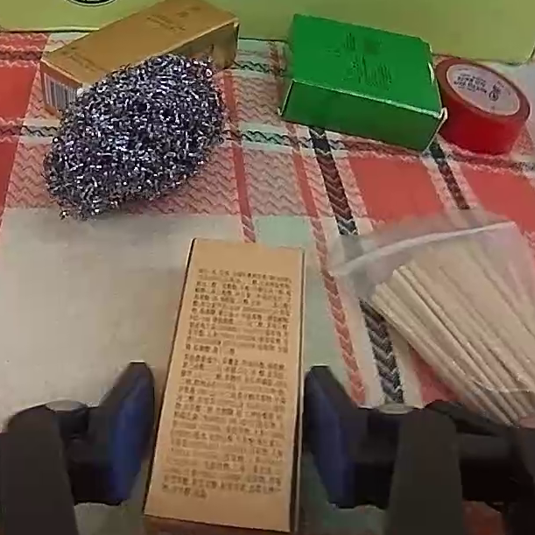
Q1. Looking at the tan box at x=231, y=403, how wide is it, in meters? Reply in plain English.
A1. From the image, the width of the tan box at x=231, y=403 is estimated at 0.029 meters.

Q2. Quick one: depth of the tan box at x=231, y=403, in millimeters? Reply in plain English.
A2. The estimated depth of the tan box at x=231, y=403 from the camera is 132 millimeters.

